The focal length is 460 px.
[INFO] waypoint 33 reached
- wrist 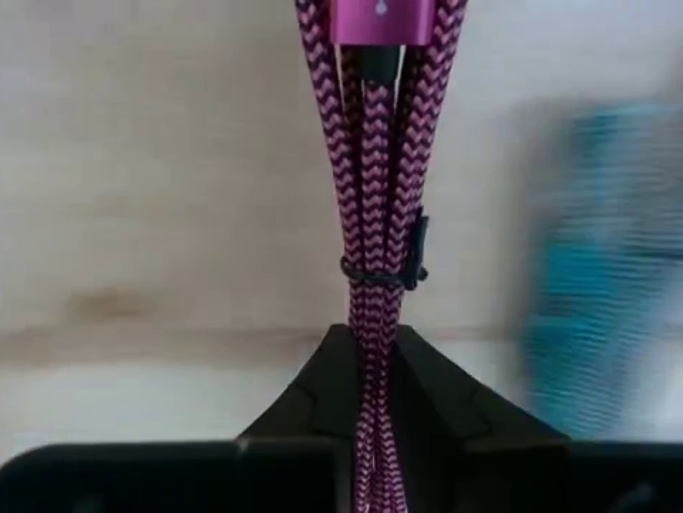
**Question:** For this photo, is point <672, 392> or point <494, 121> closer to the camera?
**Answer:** I'd say point <494, 121>.

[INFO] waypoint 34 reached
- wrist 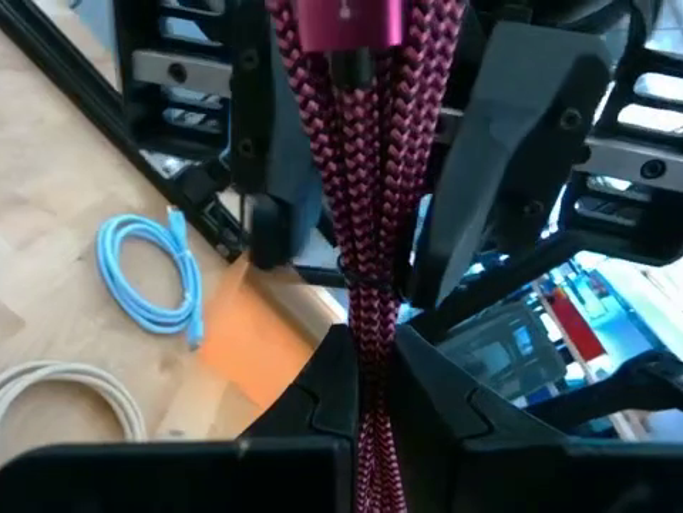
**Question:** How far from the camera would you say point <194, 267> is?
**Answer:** The depth is 54 centimetres.

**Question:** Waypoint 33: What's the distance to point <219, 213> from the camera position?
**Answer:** Estimated at 12 centimetres.

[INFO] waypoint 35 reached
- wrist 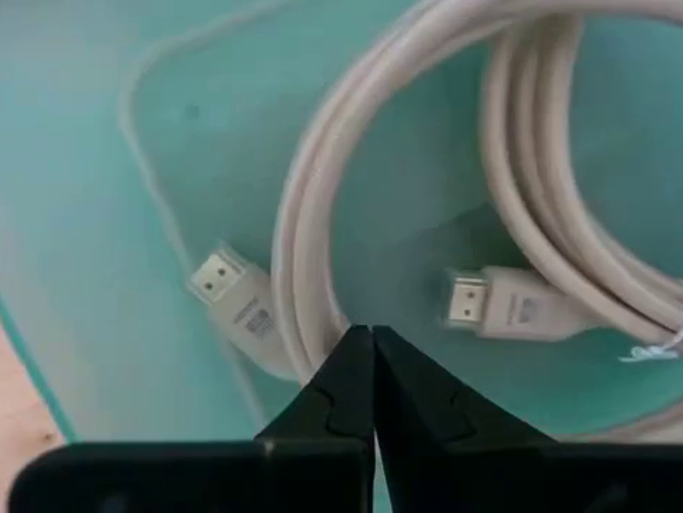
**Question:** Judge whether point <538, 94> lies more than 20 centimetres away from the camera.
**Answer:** No.

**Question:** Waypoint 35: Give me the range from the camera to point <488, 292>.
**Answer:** Estimated at 12 centimetres.

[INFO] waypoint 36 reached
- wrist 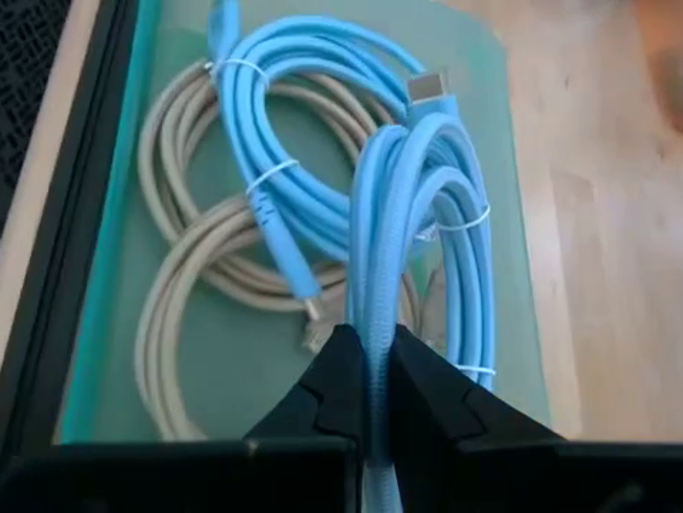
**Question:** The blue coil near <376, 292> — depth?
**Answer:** Estimated at 10 centimetres.

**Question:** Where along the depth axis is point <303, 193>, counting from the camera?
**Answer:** The camera is 18 centimetres from point <303, 193>.

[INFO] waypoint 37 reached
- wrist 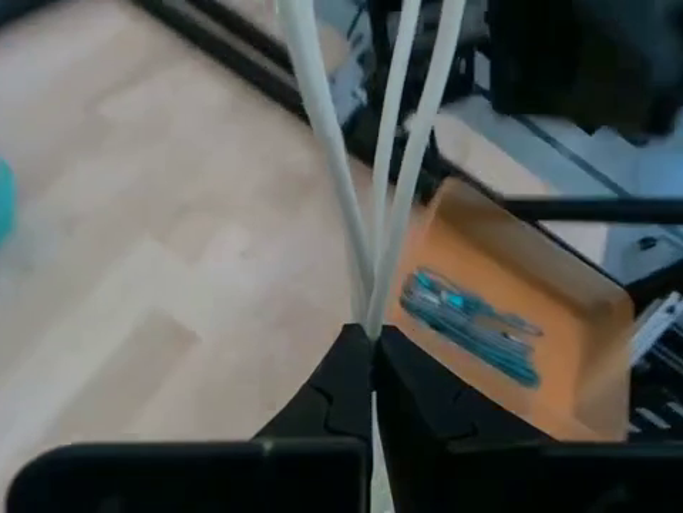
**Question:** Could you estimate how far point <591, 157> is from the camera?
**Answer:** About 241 centimetres from the camera.

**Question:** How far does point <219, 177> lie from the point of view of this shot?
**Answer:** Roughly 48 centimetres.

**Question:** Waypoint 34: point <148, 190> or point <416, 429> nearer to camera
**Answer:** Pretty sure it's point <416, 429>.

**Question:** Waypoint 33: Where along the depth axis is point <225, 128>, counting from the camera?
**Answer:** Estimated at 11 centimetres.

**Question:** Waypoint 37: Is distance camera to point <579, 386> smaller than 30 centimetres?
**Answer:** No.

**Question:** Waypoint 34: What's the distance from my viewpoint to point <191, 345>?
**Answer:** Close to 48 centimetres.

